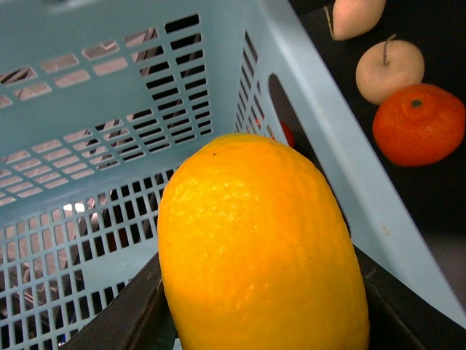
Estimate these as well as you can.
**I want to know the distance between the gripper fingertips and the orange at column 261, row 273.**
4.0 cm

